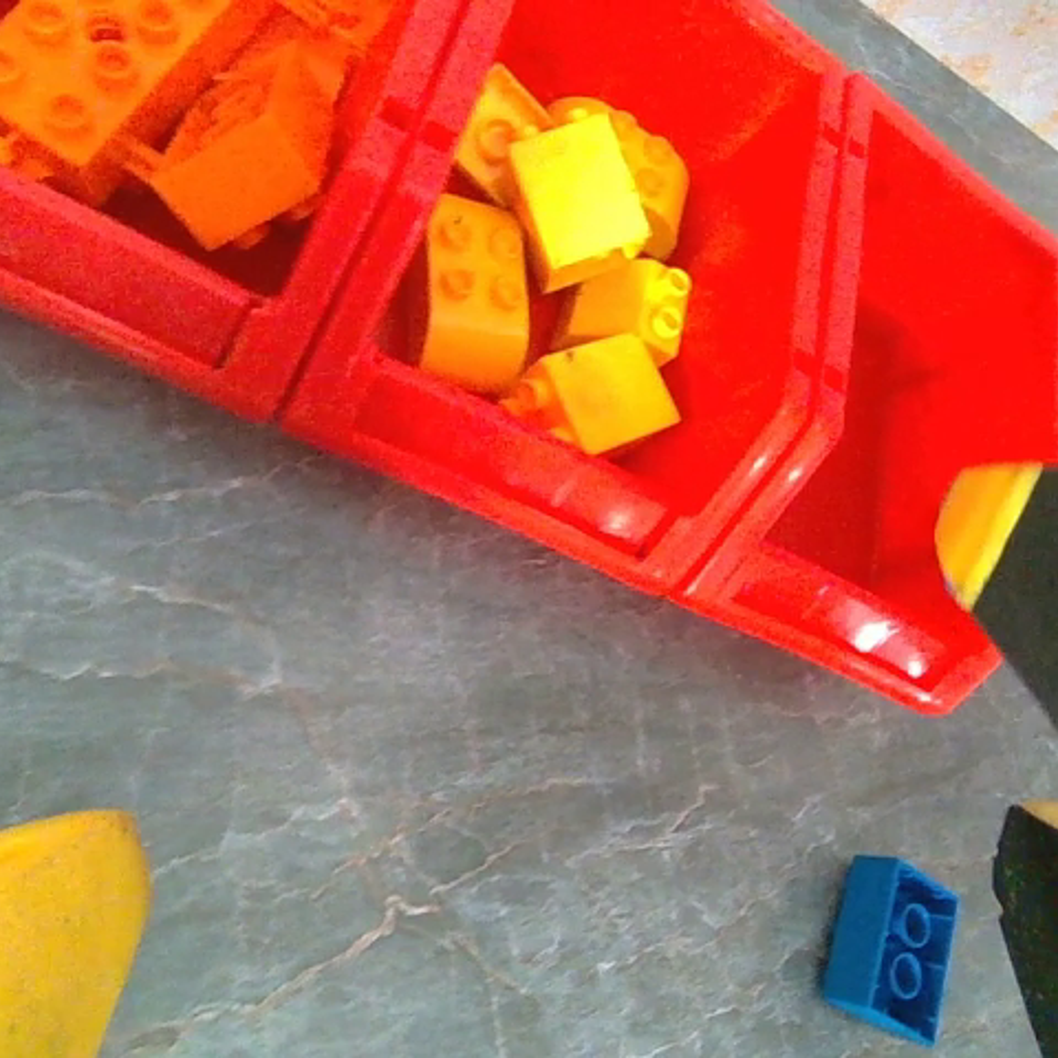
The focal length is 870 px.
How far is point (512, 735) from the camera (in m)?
0.251
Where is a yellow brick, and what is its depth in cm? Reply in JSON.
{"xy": [580, 210], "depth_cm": 25.3}
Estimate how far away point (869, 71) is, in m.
0.443
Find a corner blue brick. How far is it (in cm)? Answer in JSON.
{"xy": [889, 957], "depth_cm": 27.6}
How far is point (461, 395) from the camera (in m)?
0.217
